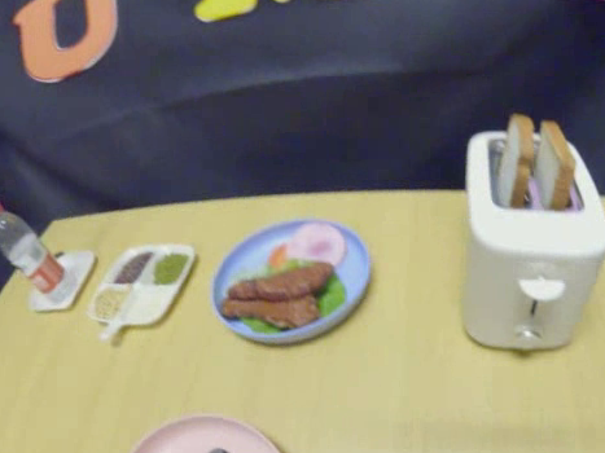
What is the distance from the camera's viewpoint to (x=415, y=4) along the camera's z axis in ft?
1.824

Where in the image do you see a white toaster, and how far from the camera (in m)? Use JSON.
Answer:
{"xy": [534, 250], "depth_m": 0.284}

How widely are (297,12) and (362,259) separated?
0.482m

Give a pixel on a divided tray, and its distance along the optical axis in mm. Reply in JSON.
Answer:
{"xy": [143, 285], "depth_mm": 582}

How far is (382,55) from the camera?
0.619m

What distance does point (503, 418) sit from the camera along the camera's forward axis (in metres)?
0.319

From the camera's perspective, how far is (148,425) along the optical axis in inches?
15.96

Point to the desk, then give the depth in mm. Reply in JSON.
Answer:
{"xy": [384, 396], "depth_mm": 376}

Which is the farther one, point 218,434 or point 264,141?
point 264,141

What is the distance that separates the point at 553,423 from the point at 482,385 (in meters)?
0.087

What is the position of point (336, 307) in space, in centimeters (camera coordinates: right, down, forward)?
(3.8, 10.7, 47.5)

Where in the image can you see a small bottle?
[20,245]

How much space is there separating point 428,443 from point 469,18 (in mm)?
666

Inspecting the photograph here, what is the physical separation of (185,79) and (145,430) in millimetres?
646

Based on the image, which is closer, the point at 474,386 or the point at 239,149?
the point at 474,386

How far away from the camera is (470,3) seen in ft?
1.723

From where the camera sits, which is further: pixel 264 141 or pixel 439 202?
pixel 264 141

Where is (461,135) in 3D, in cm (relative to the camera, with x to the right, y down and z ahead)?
(25.9, -18.8, 66.7)

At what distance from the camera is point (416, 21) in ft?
1.874

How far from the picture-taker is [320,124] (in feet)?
2.356

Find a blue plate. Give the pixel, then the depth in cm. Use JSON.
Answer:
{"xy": [342, 309], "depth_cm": 45.1}

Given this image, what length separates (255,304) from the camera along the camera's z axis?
19.12 inches
